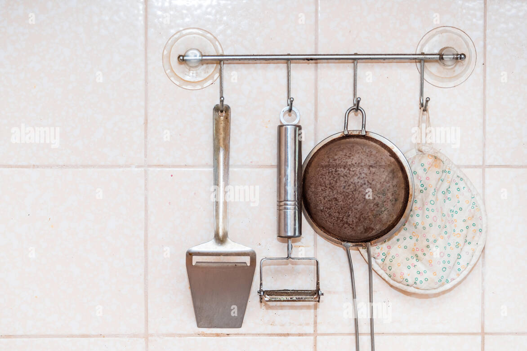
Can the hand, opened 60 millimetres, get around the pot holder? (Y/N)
N
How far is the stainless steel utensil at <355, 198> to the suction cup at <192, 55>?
approximately 203 millimetres
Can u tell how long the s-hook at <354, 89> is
approximately 58 millimetres
